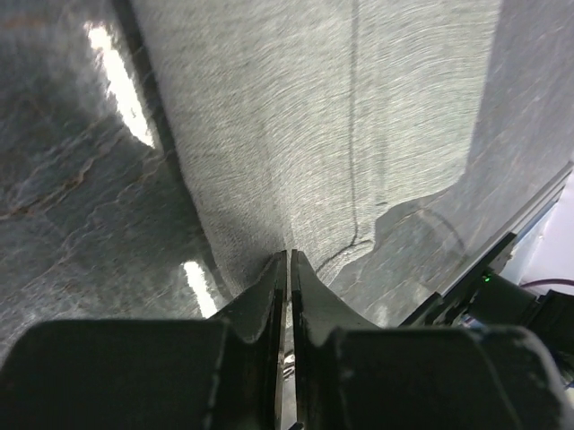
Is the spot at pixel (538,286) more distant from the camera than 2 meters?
nope
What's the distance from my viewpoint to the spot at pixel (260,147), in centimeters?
roughly 12.6 centimeters
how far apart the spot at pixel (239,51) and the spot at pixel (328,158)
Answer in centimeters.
roughly 6.2 centimeters
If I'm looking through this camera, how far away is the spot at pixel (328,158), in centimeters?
roughly 15.2 centimeters
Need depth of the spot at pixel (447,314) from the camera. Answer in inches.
roughly 15.8 inches
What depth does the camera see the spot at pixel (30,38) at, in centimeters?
roughly 7.5 centimeters
